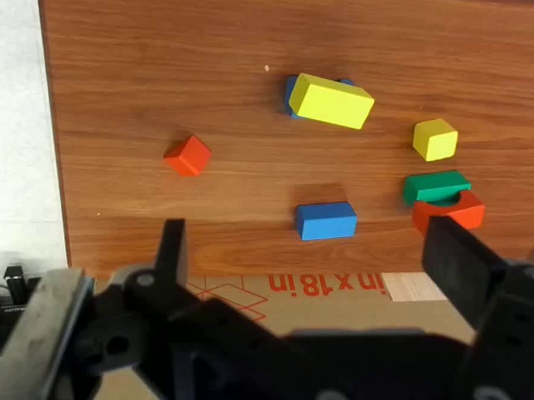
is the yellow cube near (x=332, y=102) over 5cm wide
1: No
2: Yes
1
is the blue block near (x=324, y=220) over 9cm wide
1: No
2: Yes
1
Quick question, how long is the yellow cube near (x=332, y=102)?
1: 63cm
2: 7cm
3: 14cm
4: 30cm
2
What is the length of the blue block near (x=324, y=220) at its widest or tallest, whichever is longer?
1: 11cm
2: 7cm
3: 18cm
2
